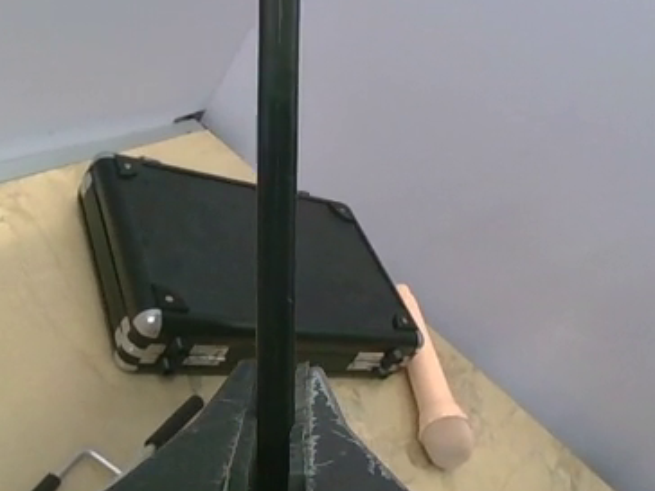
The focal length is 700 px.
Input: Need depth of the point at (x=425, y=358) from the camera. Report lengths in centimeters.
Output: 69.6 cm.
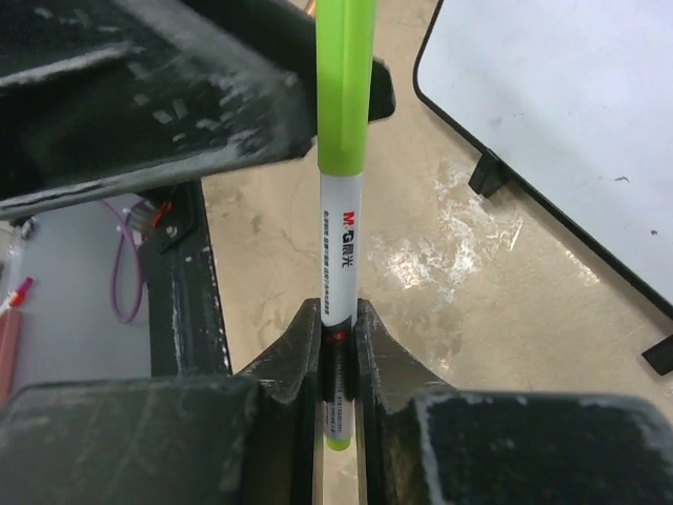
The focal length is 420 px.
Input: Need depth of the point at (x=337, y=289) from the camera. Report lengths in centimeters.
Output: 10.8 cm.
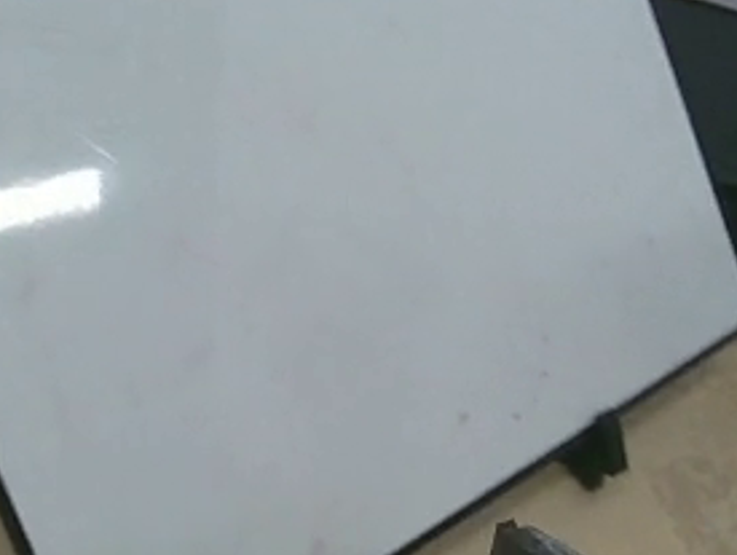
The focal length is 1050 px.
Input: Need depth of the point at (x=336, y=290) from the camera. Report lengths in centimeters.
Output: 42.4 cm.
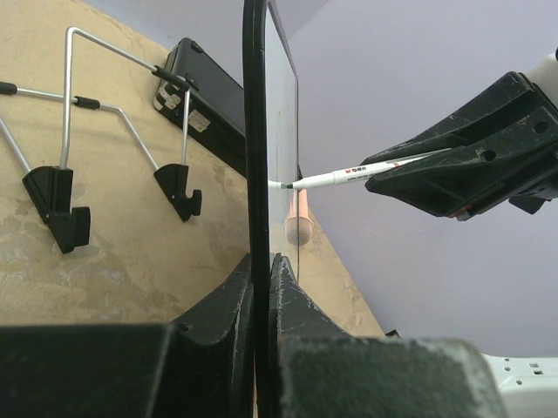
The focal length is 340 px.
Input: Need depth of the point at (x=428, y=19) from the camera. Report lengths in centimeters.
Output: 68.9 cm.
